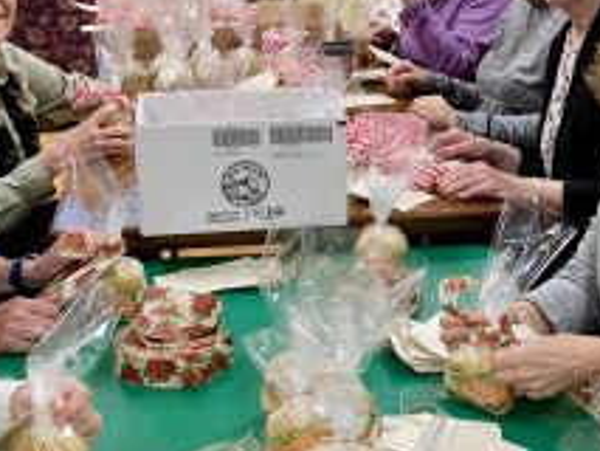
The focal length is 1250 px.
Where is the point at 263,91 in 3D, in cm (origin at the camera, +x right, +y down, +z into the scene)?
(-7, -27, 251)

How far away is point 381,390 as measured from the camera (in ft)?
5.99

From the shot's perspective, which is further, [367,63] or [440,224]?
[367,63]

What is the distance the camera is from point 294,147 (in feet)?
7.06

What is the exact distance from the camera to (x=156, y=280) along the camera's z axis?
90.0 inches

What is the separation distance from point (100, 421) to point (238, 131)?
0.64 meters

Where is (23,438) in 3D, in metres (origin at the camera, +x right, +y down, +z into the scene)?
(-0.33, 0.26, 1.55)

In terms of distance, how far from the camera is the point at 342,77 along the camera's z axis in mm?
3434

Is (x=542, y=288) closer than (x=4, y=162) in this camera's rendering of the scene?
Yes

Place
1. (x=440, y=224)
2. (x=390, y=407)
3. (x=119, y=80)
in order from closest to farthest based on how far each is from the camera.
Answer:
(x=390, y=407) < (x=440, y=224) < (x=119, y=80)

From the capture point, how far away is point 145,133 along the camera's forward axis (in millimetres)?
2113

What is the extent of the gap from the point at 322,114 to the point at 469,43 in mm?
1832

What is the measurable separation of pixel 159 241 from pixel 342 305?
0.78m

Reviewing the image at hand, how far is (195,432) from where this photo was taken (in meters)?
1.71

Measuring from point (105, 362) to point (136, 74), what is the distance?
147cm

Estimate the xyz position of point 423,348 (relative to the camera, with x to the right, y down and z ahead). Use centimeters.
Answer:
(19, 18, 188)

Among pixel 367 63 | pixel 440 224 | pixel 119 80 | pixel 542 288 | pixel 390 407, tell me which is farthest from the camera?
pixel 367 63

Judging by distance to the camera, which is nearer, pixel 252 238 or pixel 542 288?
pixel 542 288

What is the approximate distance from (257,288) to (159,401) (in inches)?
19.3

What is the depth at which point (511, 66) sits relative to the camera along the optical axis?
3593 millimetres

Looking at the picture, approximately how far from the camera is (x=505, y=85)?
360 centimetres

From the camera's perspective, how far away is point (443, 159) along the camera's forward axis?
2.91m

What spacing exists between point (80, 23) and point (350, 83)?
8.53 ft
